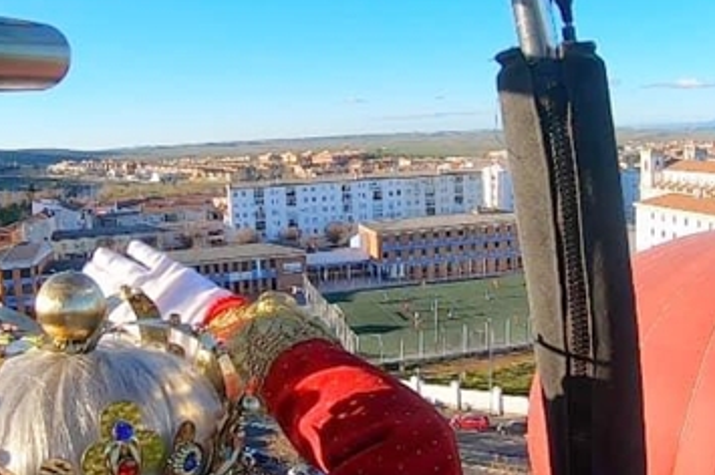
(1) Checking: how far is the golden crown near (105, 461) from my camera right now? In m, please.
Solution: The distance from the camera to the golden crown near (105, 461) is 0.986m.
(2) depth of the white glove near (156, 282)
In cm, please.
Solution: The white glove near (156, 282) appears at a camera distance of 141.6cm.
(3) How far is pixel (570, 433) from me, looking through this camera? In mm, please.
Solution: Relative to the camera, pixel (570, 433) sits at a depth of 1191mm.
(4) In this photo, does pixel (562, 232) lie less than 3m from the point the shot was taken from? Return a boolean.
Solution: True
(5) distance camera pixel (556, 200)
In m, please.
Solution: The distance between the lens and pixel (556, 200) is 1.134m.
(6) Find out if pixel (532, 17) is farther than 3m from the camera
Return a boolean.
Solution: False
